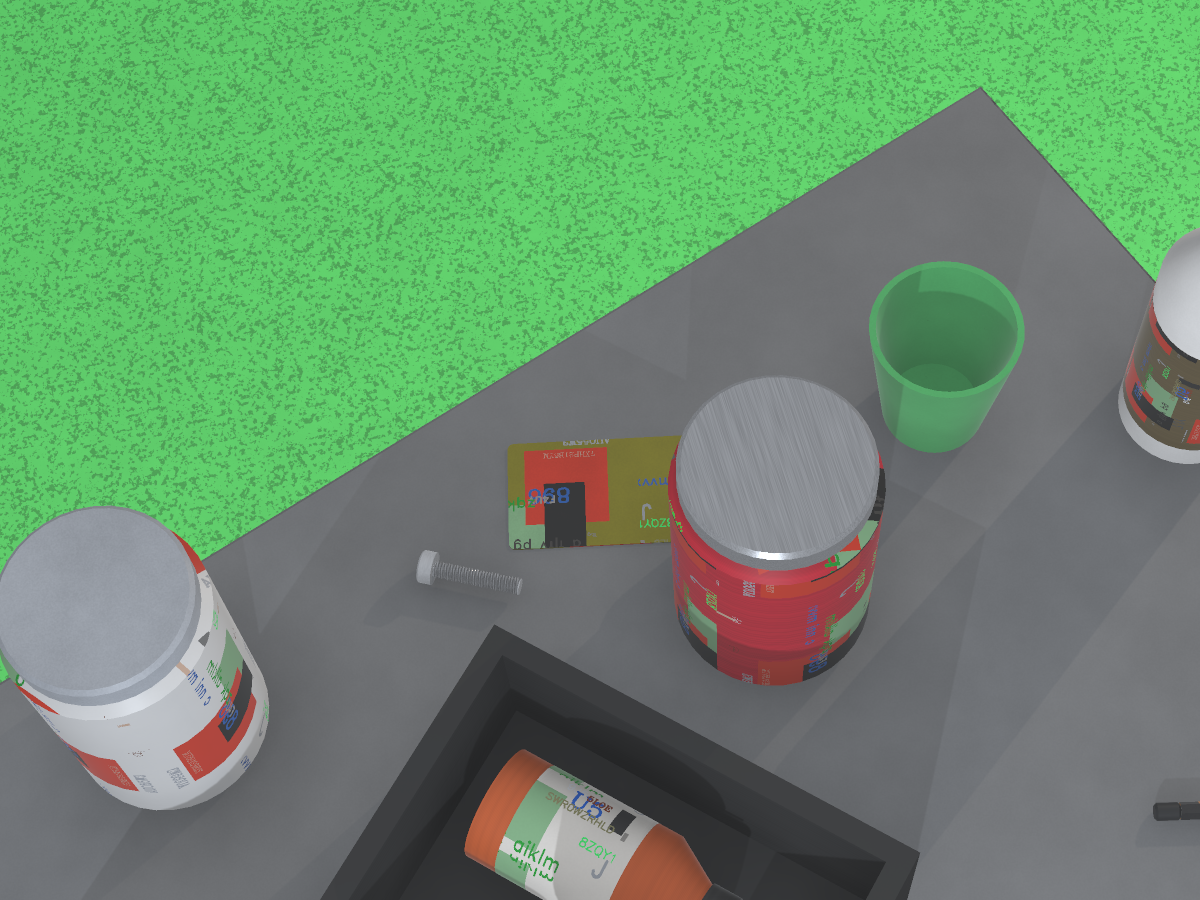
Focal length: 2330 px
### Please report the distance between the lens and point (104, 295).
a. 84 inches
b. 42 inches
a.

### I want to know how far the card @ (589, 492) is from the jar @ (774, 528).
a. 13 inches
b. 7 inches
b.

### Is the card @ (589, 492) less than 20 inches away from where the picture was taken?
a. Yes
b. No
b.

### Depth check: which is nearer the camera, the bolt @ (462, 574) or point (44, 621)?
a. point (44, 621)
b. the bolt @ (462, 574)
a.

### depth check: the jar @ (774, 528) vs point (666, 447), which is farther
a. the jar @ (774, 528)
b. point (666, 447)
b.

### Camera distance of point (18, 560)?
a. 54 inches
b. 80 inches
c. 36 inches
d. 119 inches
c.

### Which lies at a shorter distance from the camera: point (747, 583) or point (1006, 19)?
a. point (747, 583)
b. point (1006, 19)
a.

